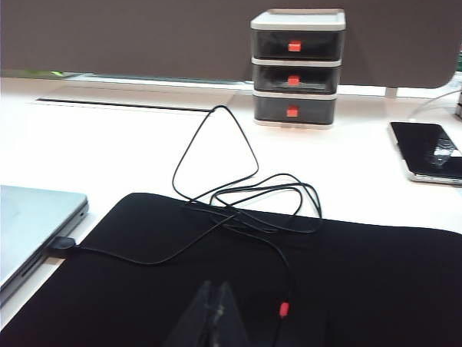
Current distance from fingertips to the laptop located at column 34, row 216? 312 millimeters
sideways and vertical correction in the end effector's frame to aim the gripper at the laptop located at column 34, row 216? 202 millimeters to the left and 139 millimeters down
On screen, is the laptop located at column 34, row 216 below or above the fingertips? above
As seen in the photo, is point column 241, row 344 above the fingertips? no
